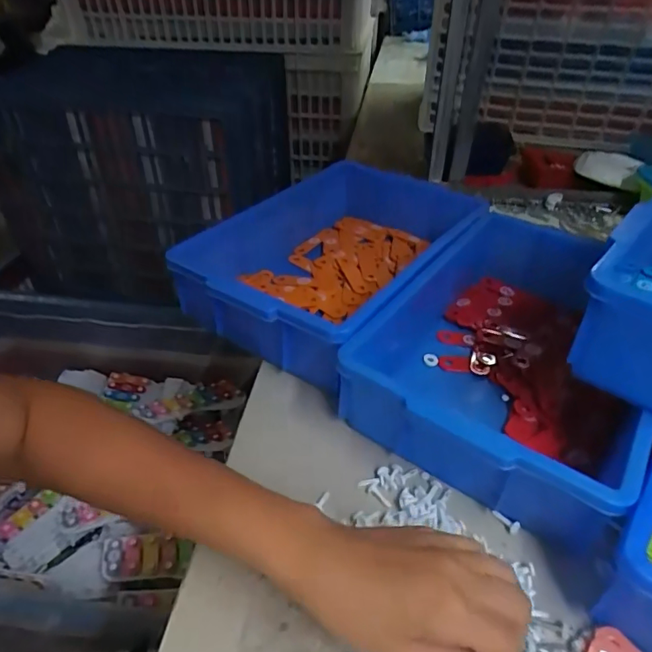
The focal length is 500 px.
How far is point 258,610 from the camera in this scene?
36.2 cm

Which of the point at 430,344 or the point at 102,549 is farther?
the point at 102,549

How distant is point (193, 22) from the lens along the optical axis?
3.575 feet

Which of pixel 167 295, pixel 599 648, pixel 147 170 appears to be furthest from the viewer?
pixel 167 295

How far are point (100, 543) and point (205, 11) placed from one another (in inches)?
40.87

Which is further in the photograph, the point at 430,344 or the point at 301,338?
the point at 430,344

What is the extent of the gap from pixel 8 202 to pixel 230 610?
1.109 meters

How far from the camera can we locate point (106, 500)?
36.3 cm

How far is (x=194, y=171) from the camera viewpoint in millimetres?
1011

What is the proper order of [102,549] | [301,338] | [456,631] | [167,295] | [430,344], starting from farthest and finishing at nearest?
[167,295]
[102,549]
[430,344]
[301,338]
[456,631]

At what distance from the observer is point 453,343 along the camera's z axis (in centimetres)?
59.4

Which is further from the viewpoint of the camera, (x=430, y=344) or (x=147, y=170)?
(x=147, y=170)

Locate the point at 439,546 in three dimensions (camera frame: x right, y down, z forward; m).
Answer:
(0.074, 0.144, 0.322)

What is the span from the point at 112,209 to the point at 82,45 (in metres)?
0.529

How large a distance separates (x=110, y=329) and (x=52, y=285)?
0.213 meters

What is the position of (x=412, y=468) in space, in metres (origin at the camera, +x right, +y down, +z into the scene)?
(0.079, 0.129, 0.450)

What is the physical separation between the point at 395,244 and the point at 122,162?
590mm

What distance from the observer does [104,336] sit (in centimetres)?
113.8

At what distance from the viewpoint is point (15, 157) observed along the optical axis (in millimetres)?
1026

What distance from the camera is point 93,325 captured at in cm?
111.8

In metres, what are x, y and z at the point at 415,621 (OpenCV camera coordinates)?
(0.051, 0.168, 0.282)

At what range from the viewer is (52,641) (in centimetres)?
61.2

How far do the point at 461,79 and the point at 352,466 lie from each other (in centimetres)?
77.6
